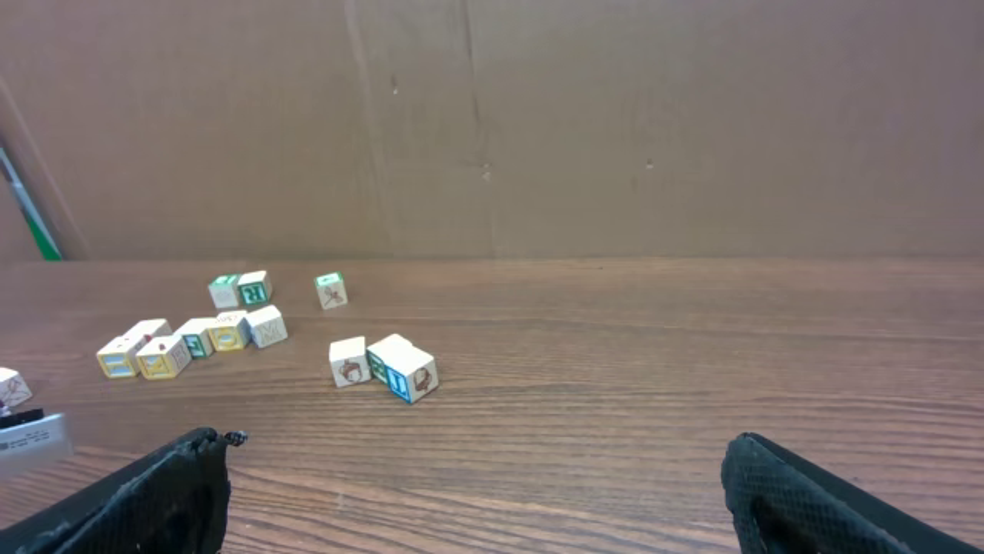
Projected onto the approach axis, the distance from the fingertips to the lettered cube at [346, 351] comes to 294 mm.
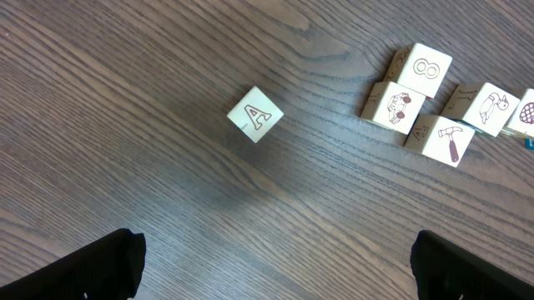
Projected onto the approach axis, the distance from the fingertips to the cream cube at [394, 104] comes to 117 mm.
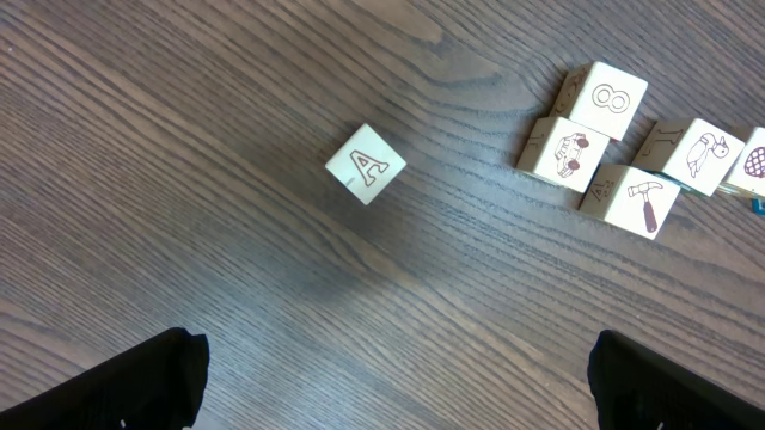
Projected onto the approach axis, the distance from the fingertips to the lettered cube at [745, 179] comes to 114 mm.
